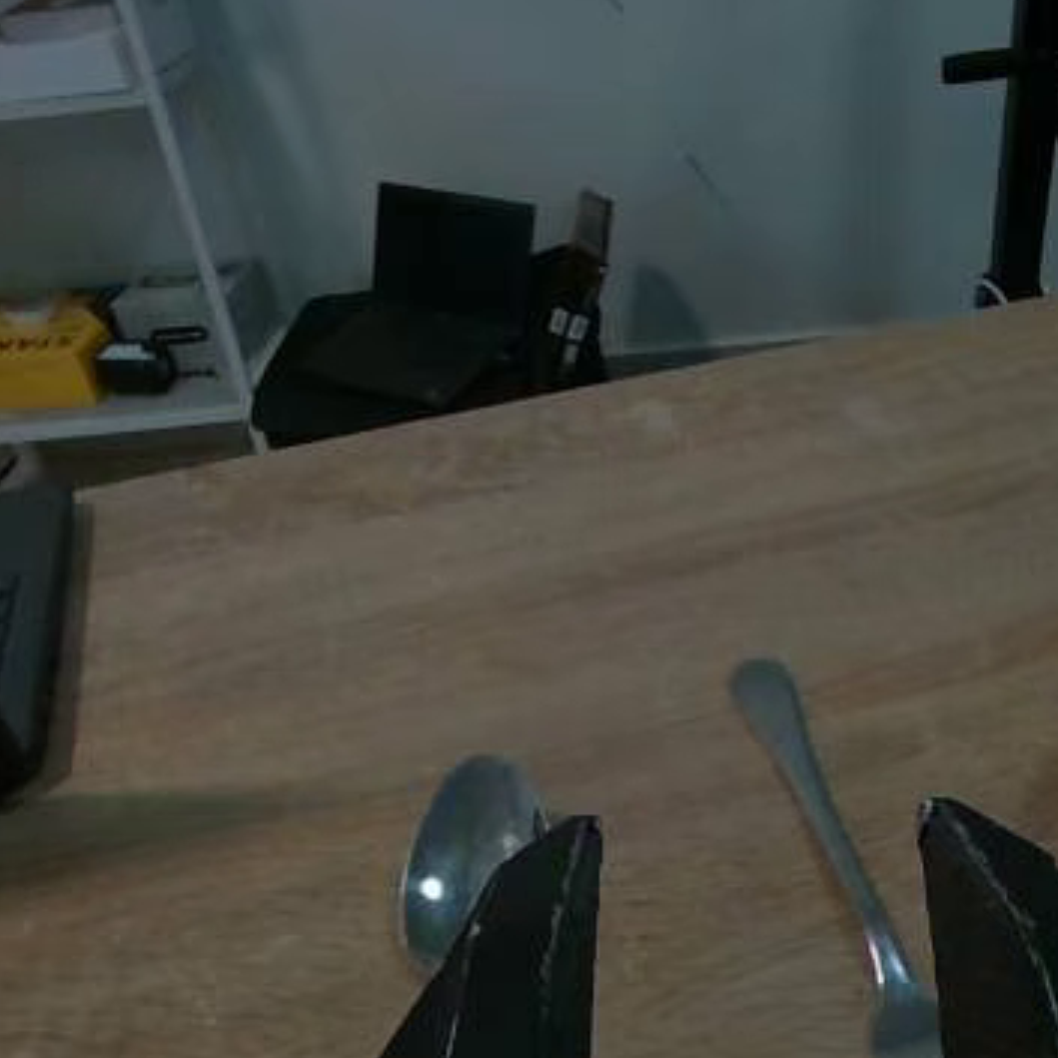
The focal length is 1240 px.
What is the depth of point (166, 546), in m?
0.466
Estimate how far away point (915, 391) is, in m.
0.504
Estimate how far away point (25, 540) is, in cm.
45.9
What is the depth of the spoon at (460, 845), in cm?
31.2
